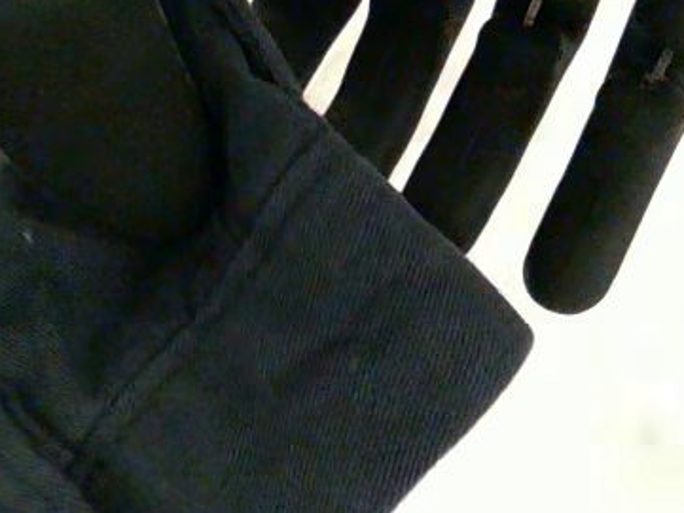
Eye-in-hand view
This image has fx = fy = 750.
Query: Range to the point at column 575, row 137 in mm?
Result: about 462 mm
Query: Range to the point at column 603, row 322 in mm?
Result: about 450 mm
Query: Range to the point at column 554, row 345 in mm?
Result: about 459 mm
